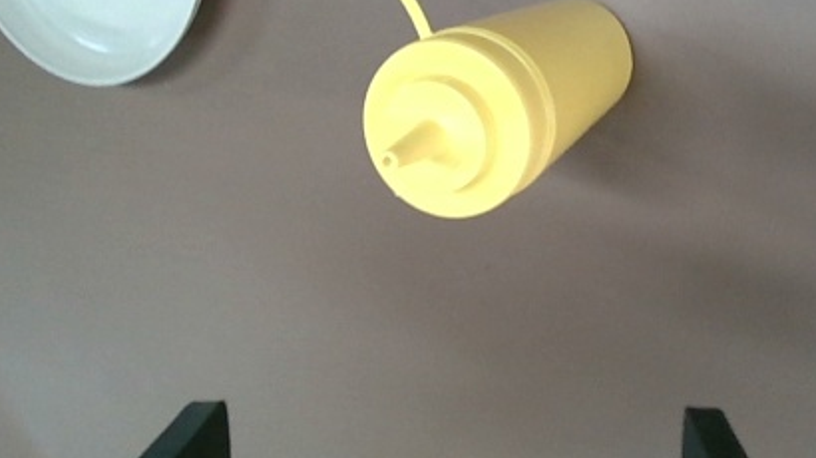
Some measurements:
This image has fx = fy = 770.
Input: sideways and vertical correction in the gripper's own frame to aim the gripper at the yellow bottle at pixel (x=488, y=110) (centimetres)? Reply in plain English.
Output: Move 0.3 cm right and 6.0 cm up.
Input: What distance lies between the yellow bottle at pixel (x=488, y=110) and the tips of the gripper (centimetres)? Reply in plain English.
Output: The gap is 10.8 cm.
